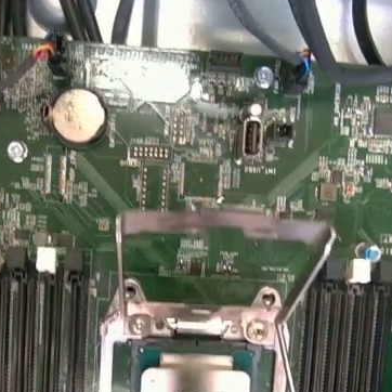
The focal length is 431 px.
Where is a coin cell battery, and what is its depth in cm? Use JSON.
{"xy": [78, 115], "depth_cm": 16.3}
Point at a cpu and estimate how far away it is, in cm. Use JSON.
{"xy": [191, 376], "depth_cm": 16.3}
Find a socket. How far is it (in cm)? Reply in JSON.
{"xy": [111, 352], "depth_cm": 17.2}
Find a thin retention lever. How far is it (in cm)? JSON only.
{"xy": [288, 378], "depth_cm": 17.6}
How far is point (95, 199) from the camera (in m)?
0.170
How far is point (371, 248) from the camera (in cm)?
16.8
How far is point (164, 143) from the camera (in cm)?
17.1
